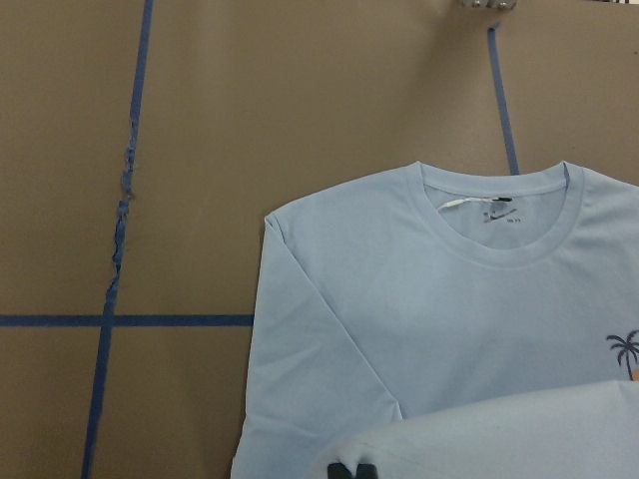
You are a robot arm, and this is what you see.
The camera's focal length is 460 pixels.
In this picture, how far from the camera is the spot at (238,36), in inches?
About 20.5 inches
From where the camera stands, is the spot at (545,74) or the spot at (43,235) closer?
The spot at (43,235)
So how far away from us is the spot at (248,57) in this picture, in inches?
About 20.2 inches
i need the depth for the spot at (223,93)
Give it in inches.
About 19.6 inches
